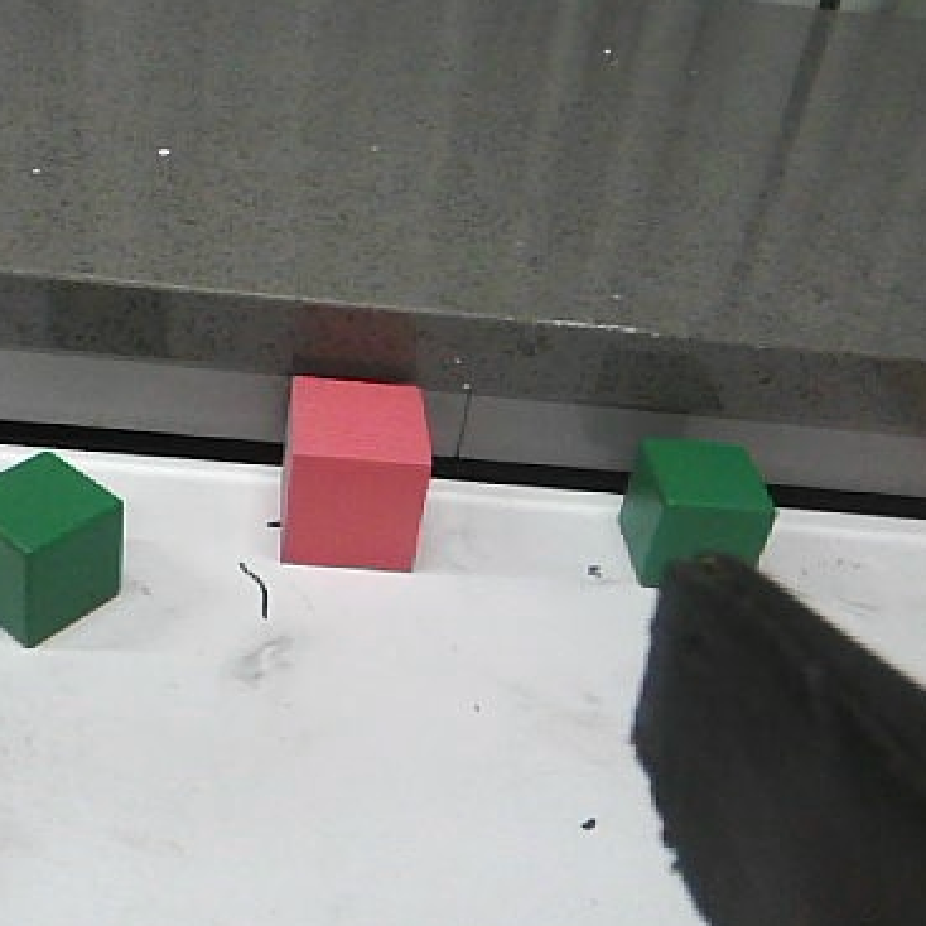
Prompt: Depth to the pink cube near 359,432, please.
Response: 20.8 inches or so.

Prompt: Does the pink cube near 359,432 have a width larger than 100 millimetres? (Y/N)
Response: N

